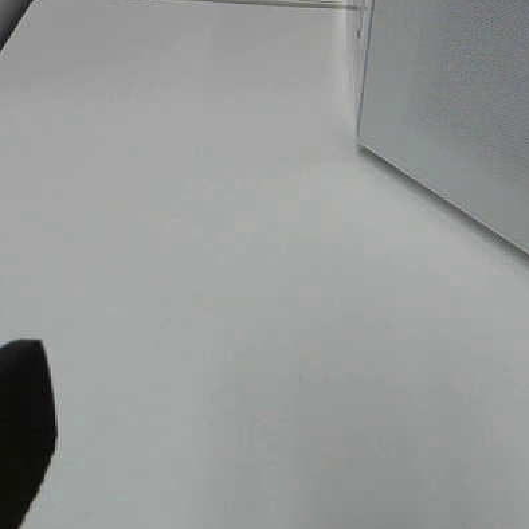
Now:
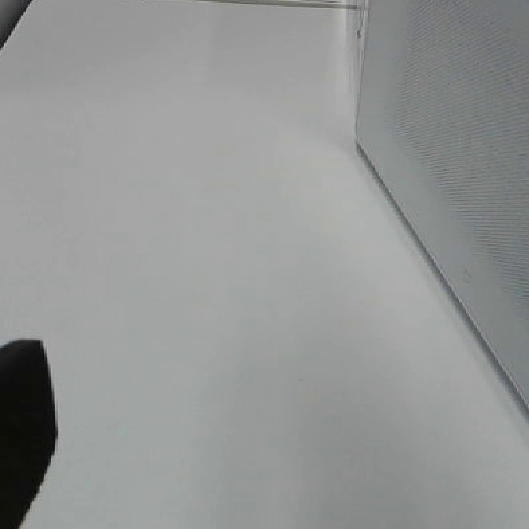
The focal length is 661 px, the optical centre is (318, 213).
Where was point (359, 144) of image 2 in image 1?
[362, 146]
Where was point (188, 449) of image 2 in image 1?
[187, 448]
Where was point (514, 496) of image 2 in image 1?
[511, 495]
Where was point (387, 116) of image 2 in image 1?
[385, 117]
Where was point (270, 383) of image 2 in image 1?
[269, 383]
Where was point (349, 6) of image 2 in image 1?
[349, 6]
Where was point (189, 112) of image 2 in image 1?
[189, 112]
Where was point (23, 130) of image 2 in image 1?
[23, 131]
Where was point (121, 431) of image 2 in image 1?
[121, 431]
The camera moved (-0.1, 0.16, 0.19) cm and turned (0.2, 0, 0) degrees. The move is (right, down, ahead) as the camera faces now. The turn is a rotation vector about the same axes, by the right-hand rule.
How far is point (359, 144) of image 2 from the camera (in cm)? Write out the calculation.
In image 1: (362, 146)
Lens distortion: small
With the camera's turn undone = (362, 146) rotated by (-0.2, 0, 0) degrees = (362, 148)
Disparity in y = 148 - 144 = 4 px, too small to triangulate
Depth by eye ~ 52.5 cm
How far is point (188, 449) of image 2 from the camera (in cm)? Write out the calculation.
In image 1: (187, 448)
Lens distortion: small
With the camera's turn undone = (187, 448) rotated by (-0.2, 0, 0) degrees = (187, 451)
Disparity in y = 451 - 449 = 2 px, too small to triangulate
Depth by eye ~ 35.0 cm
